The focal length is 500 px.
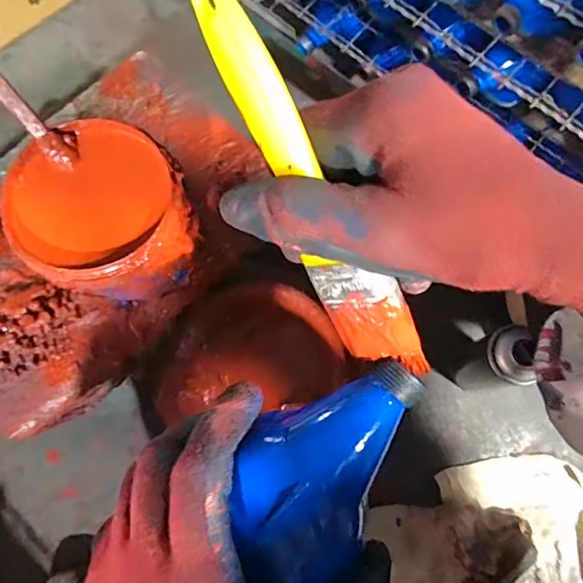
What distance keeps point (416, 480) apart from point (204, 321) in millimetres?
334

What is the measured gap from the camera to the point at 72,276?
0.41 m

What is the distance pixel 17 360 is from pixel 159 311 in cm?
14.2

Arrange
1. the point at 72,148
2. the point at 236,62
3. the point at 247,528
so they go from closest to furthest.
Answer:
the point at 236,62 < the point at 247,528 < the point at 72,148

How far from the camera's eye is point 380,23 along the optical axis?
60.1 centimetres

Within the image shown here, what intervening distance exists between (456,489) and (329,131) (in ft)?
1.83

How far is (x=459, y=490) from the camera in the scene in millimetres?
604

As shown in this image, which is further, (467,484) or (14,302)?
(467,484)

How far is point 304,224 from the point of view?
0.17 m

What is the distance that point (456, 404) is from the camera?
660 mm

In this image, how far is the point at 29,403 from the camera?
0.52 meters

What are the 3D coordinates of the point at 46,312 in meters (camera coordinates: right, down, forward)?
(-0.242, 0.020, 0.513)

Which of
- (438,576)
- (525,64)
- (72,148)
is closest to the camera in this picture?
(72,148)

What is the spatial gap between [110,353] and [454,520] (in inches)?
16.10

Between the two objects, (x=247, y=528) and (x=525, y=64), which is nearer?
(x=247, y=528)

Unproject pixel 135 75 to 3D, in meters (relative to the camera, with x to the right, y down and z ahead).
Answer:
(-0.188, -0.261, 0.605)

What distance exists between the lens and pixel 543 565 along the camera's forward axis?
1.991 feet

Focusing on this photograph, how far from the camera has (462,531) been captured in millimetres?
542

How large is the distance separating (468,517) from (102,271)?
1.531 feet

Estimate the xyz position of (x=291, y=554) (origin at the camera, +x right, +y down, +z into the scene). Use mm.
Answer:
(0, 105, 203)

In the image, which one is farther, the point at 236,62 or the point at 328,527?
the point at 328,527

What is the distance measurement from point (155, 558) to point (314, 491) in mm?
66

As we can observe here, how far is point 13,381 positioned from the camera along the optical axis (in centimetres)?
51.4
